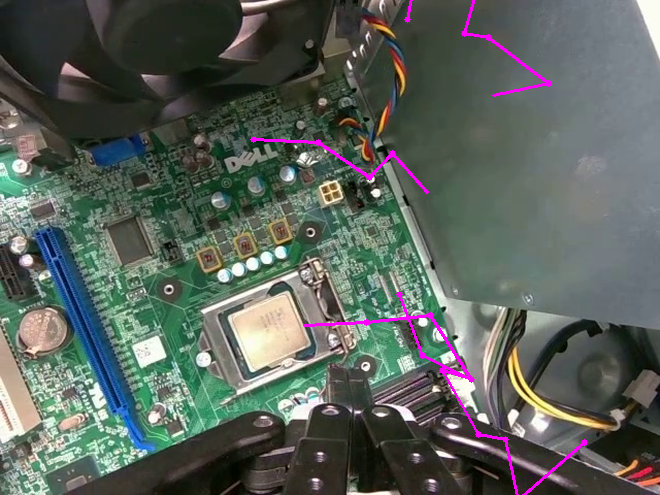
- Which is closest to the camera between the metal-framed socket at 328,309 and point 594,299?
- point 594,299
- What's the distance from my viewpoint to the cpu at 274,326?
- 0.200 metres
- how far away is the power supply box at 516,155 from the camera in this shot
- 0.131 metres
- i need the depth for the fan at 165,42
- 0.108 metres
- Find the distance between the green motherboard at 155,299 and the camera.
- 0.198 metres
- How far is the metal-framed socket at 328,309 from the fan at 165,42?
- 0.140 metres
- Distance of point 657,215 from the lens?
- 0.094 metres
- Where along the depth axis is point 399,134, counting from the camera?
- 0.206 metres
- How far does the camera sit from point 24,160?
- 0.173 metres
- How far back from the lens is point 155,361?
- 0.197 metres
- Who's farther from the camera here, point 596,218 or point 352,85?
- point 352,85
